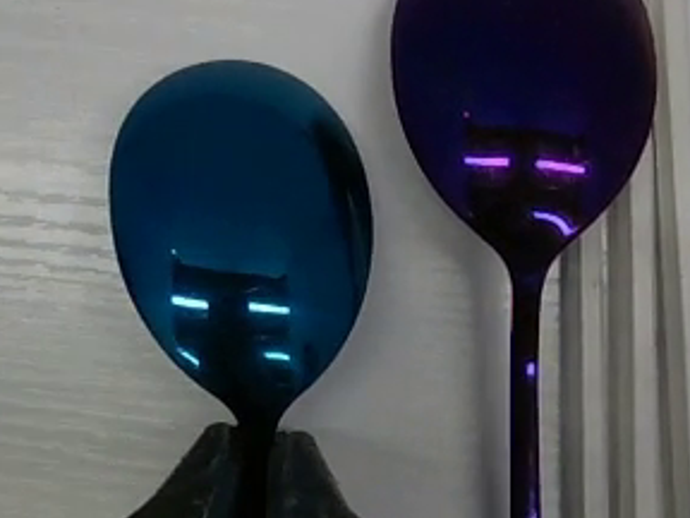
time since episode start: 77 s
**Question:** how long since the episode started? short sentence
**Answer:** It's been 77 s since the episode started.

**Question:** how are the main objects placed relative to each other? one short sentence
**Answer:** The blue spoon is next to the purple spoon, on its left.

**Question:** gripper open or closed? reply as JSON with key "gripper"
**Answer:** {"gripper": "closed"}

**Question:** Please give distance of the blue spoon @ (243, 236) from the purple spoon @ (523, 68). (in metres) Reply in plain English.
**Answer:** The Euclidean distance from the blue spoon @ (243, 236) to the purple spoon @ (523, 68) measures 0.046 m.

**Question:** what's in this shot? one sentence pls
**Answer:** A shiny blue spoon and a shiny dark purple spoon over a pale wood-grain surface, with dark gripper fingers at the bottom around the blue spoon's handle.

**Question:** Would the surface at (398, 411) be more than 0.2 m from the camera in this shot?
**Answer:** no

